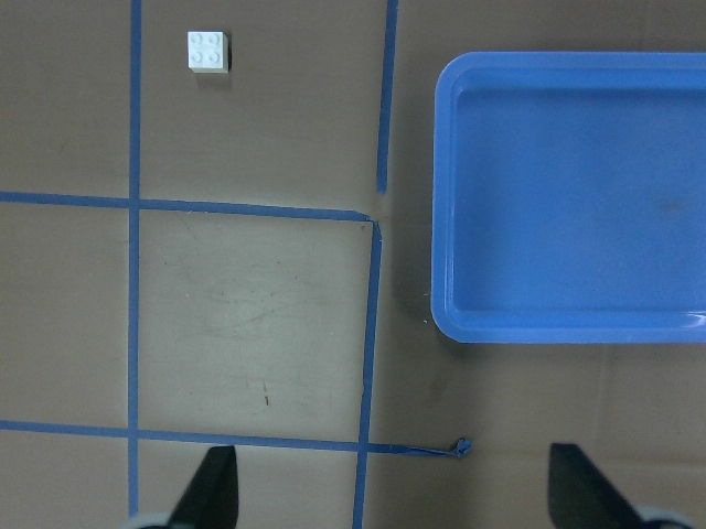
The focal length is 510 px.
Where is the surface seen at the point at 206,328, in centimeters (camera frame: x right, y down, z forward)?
(-15.1, 6.3, 51.8)

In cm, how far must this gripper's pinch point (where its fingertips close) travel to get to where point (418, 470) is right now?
40.8

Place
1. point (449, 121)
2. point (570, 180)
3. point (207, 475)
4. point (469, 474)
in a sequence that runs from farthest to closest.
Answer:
point (469, 474)
point (570, 180)
point (449, 121)
point (207, 475)

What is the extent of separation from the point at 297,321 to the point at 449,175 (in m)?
0.21

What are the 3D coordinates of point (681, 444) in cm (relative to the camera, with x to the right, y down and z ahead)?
(33.7, 18.5, 52.8)

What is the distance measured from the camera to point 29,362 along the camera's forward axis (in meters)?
0.52

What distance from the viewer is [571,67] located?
17.70 inches

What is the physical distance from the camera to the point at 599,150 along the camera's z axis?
0.49 metres

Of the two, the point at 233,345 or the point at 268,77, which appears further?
the point at 233,345

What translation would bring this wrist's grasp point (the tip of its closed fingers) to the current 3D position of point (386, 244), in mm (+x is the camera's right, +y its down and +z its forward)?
(18, -80, 345)

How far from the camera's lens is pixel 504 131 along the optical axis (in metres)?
0.49

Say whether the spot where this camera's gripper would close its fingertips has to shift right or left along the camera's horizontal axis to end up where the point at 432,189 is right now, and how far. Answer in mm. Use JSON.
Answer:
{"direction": "right", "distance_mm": 62}

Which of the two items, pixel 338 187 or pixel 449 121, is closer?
pixel 449 121

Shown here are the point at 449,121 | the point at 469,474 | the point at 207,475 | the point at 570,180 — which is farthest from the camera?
the point at 469,474

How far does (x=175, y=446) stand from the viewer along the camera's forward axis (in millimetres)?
534

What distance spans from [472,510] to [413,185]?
13.62 inches

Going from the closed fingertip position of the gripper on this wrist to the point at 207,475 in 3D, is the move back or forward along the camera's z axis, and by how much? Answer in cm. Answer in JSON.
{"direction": "back", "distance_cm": 3.4}

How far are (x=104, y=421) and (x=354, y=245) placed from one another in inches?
12.55

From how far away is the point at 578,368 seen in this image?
51.9 centimetres

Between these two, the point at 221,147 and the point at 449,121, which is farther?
the point at 221,147

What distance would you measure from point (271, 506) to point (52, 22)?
0.53 m

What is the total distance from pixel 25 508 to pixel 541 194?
628 mm

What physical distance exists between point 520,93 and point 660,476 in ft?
1.38

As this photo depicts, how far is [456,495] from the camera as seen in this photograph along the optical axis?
53.7 cm

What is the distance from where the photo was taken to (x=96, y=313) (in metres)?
0.52

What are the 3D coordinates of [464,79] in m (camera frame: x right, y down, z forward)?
(0.100, -0.171, 0.467)

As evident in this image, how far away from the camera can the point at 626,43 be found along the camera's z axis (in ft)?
1.57
